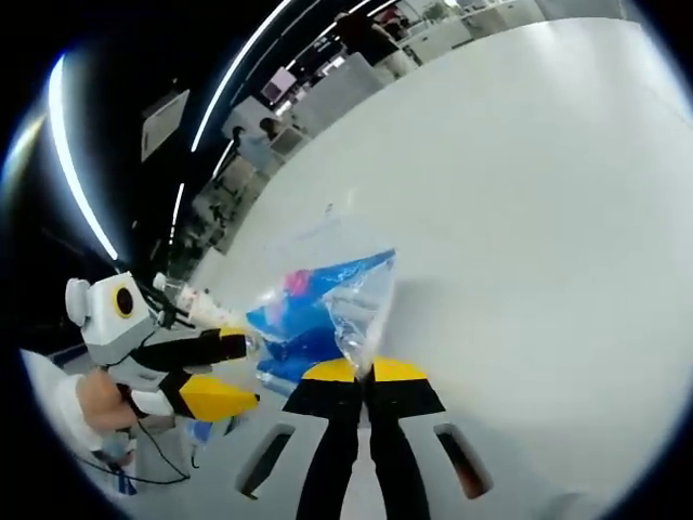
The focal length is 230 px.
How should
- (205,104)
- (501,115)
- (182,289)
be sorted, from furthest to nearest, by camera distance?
1. (205,104)
2. (182,289)
3. (501,115)

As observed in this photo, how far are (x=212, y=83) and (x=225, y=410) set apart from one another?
4.88 m

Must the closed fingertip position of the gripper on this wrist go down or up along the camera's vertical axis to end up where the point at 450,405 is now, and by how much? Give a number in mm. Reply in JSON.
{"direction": "down", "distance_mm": 22}

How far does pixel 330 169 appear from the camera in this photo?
427mm

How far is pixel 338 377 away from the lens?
85 mm

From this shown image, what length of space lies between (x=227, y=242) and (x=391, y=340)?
19.138 ft

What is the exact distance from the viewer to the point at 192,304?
1.151ft

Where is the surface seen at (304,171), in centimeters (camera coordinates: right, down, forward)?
(-14.7, -22.1, 58.4)

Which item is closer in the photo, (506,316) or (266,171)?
(506,316)

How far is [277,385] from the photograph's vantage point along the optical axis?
0.15 meters

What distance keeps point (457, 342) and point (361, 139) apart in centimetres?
40.9

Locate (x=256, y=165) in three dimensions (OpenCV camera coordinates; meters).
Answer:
(-1.677, -1.430, 3.274)

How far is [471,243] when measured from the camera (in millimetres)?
137

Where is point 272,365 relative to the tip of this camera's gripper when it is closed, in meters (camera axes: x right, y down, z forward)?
(-0.079, 0.032, 0.026)

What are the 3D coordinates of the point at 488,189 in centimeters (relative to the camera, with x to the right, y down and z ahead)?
(9.7, -4.8, 14.7)

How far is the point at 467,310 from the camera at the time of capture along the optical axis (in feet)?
0.38

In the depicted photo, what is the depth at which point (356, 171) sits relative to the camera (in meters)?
0.33

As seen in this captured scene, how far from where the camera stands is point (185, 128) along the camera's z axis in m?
3.03

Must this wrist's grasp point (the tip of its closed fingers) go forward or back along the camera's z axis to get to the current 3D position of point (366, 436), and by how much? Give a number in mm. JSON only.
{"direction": "back", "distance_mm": 20}

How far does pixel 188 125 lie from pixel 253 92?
5.757 feet

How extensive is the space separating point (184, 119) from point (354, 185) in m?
4.76

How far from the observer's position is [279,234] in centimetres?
41.9

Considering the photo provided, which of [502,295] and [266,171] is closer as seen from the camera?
[502,295]

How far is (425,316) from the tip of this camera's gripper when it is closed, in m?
0.03

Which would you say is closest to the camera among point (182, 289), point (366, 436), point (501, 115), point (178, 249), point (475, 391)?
point (475, 391)

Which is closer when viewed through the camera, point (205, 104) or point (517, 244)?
point (517, 244)

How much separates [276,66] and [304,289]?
5.89 meters
